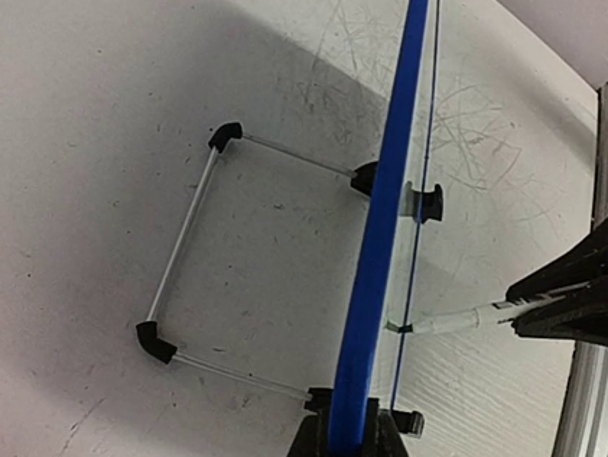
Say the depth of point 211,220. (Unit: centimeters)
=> The depth is 30.1 centimeters.
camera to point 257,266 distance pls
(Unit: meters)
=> Maybe 0.300 meters.
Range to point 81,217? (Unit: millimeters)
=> Close to 268 millimeters.
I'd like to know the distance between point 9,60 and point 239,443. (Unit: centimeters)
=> Roughly 28.3 centimeters.
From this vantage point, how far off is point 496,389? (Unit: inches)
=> Roughly 13.0 inches from the viewpoint.
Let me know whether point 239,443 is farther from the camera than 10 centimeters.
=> yes
